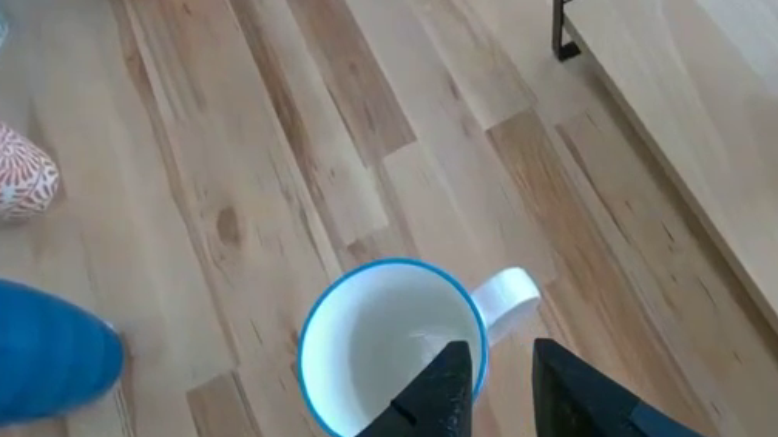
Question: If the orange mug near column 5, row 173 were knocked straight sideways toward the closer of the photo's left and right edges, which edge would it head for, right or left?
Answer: Left

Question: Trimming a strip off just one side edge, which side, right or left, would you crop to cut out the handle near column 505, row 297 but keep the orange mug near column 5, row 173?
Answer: Right

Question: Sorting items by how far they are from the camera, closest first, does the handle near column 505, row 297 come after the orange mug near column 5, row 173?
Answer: No

